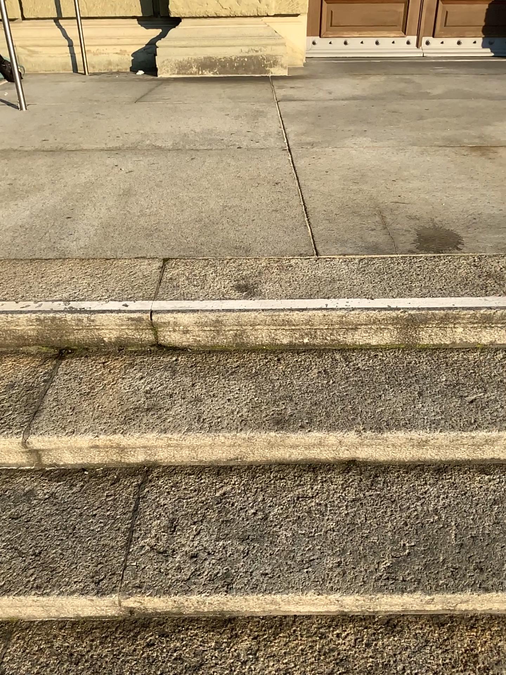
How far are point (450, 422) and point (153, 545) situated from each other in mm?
720

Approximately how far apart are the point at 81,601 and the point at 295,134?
2.71 m

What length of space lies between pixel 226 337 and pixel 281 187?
102 cm

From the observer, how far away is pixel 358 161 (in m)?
2.68

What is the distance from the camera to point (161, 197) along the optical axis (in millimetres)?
2236

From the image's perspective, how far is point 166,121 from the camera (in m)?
3.57

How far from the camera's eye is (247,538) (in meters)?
1.18

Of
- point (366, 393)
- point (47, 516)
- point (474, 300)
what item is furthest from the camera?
point (474, 300)

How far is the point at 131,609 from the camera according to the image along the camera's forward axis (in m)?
1.18

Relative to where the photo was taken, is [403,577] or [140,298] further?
[140,298]

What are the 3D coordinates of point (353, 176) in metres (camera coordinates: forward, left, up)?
(2.45, -0.44, 0.67)

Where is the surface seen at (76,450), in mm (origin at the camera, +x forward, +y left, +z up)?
(1357, 426, -293)

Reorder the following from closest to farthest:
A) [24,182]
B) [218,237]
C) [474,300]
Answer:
[474,300] < [218,237] < [24,182]

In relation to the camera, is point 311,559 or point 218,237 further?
point 218,237

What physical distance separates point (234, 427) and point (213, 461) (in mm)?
122

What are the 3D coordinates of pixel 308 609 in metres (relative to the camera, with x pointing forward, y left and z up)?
(1.17, -0.12, -0.58)

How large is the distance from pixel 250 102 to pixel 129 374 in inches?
127

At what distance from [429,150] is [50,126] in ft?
7.43

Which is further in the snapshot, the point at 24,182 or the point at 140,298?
the point at 24,182

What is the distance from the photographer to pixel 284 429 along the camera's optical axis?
1312 mm

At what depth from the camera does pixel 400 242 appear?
5.99 ft

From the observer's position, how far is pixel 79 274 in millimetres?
1646

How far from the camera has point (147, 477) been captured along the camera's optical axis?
1.34 meters
